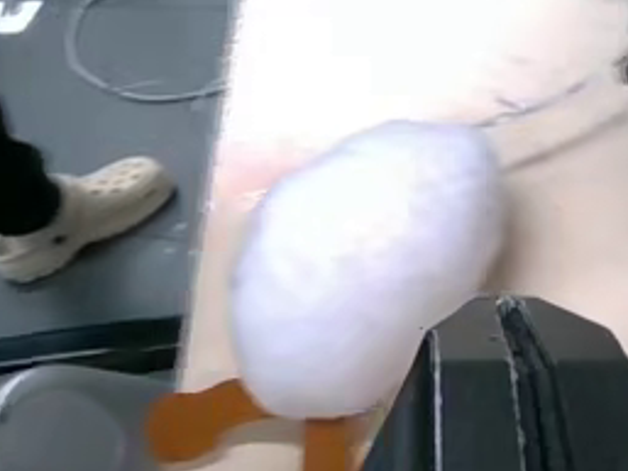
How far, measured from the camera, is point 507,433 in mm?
68

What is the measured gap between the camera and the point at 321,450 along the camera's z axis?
0.223m

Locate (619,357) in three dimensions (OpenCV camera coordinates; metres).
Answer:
(0.025, 0.010, 0.077)

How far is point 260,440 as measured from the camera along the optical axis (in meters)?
0.229

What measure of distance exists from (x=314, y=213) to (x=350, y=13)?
0.347 feet

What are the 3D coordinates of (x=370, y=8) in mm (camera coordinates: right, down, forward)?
(19, -76, 321)

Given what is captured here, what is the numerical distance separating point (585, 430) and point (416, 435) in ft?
0.040

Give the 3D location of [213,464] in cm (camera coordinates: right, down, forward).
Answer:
(-2.3, 5.4, 22.8)

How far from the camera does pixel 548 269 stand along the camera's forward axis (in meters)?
0.228

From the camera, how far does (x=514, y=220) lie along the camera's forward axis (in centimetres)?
24.0

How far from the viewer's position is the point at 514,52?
0.929 feet

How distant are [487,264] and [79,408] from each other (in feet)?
0.852

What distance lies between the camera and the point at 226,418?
235 mm

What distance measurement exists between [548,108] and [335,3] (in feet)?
0.321

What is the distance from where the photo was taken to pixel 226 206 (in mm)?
277

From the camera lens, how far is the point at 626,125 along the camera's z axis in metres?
0.249
